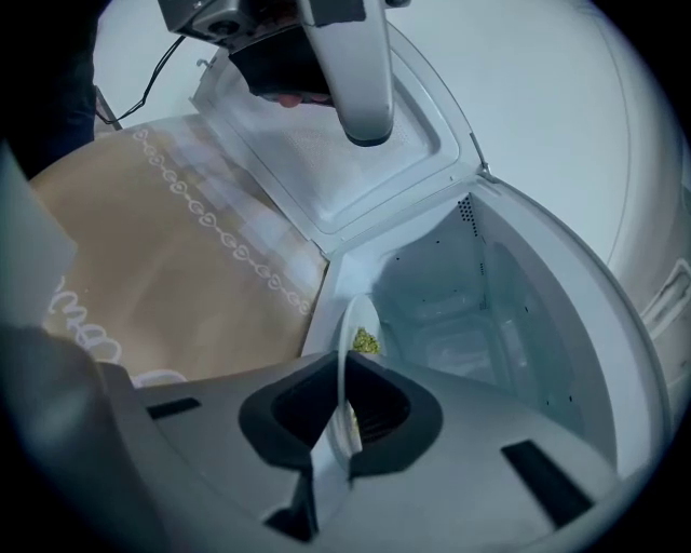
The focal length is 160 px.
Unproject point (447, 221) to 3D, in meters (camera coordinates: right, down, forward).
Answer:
(0.122, -0.063, 0.172)

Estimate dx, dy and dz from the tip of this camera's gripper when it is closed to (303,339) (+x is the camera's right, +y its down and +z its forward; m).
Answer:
(-0.042, 0.024, 0.075)

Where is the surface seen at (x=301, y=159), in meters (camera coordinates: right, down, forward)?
(-0.054, -0.141, 0.173)

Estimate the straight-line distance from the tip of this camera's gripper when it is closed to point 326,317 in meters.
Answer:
0.068

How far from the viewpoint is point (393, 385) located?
0.059 m

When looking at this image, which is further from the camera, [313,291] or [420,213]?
[313,291]

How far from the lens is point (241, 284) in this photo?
5.77 inches

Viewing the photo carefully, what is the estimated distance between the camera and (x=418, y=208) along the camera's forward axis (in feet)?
0.572

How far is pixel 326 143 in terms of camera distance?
0.158 metres

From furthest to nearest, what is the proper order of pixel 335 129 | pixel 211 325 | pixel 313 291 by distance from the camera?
pixel 313 291 → pixel 335 129 → pixel 211 325

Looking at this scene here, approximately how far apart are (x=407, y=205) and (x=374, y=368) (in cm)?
17.3

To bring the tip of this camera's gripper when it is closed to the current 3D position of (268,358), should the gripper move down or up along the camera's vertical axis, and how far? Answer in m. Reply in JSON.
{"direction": "down", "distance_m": 0.028}

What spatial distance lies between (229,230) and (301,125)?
14.6 centimetres

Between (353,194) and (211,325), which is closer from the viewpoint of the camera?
(211,325)

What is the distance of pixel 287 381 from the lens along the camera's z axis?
62 mm

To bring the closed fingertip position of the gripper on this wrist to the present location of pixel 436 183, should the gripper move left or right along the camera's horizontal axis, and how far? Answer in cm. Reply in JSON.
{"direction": "right", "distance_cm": 10.7}

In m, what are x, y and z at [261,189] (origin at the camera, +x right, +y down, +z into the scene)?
(-0.116, -0.117, 0.197)

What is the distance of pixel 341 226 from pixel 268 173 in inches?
4.87

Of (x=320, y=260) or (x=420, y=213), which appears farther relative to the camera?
(x=320, y=260)

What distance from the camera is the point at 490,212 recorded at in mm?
121

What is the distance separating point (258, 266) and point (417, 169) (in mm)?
202

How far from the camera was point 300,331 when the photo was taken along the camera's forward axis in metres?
0.183

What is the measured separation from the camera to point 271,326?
0.513ft

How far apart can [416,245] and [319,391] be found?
22.5 centimetres

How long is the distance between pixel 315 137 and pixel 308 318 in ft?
0.716

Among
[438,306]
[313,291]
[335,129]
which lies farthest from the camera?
[438,306]

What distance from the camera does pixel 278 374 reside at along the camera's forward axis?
0.221 ft
